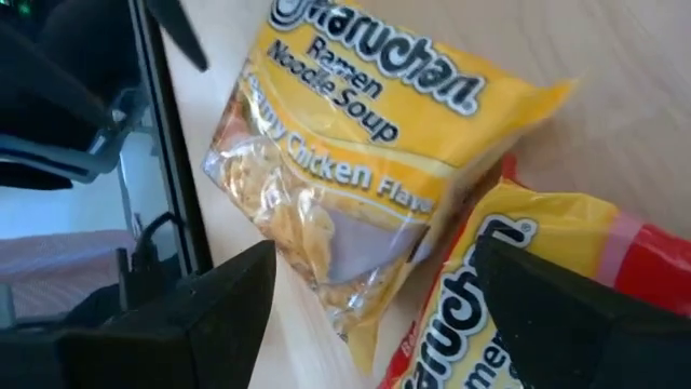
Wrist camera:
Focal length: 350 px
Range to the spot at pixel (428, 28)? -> Roughly 0.147 m.
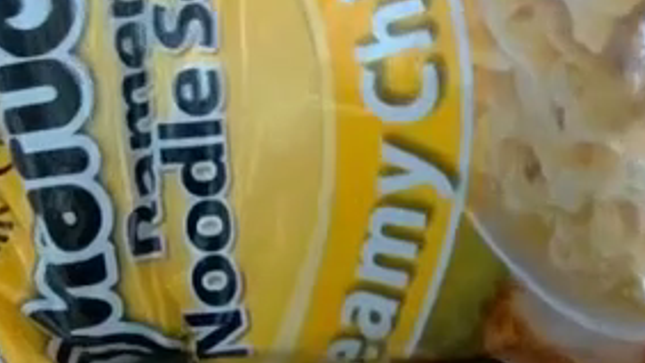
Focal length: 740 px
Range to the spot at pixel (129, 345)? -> Roughly 0.089 m.
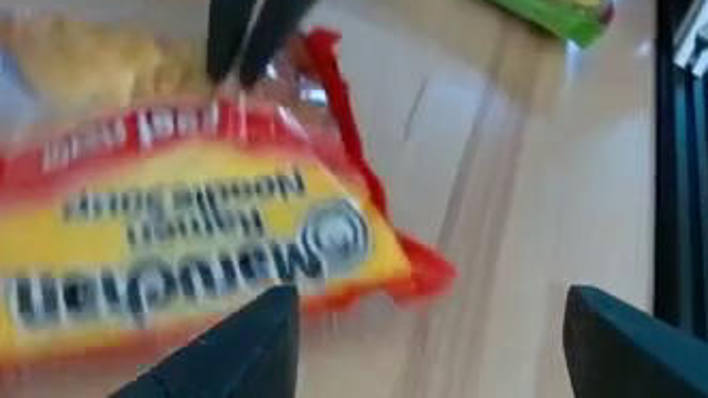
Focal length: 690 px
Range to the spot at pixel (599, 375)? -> Roughly 0.092 m.
